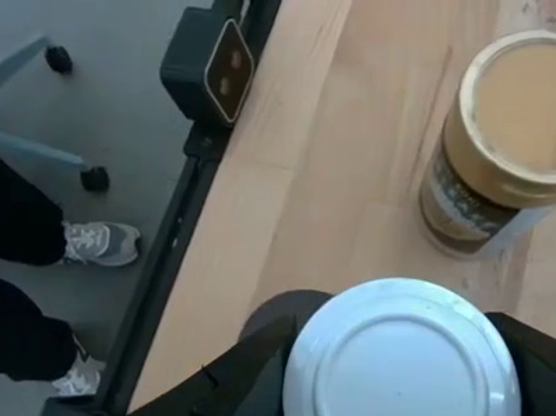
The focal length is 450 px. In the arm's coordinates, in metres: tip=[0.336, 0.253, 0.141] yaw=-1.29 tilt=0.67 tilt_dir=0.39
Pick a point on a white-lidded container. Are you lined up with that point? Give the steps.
White-lidded container: at (401, 384)
Spot straight below the gripper: (387, 330)
Offset right in the image: about 0.002 m
Offset up in the image: about -0.013 m
Image right, in the arm's axes = (cos(yaw), sin(yaw)) = (cos(-1.29), sin(-1.29)) = (0.277, -0.961)
Image up, in the arm's axes = (-sin(yaw), cos(yaw)) = (0.961, 0.277)
Move = offset right * image right + offset up * image up = 0.002 * (0.277, -0.961) + (-0.013) * (0.961, 0.277) = (-0.012, -0.006) m
New position = tip + move = (0.336, 0.253) + (-0.012, -0.006) = (0.324, 0.247) m
Length of the move = sqrt((-0.012)^2 + (-0.006)^2) = 0.013 m
Lined up (within 0.02 m)? 0.013 < 0.02, so yes
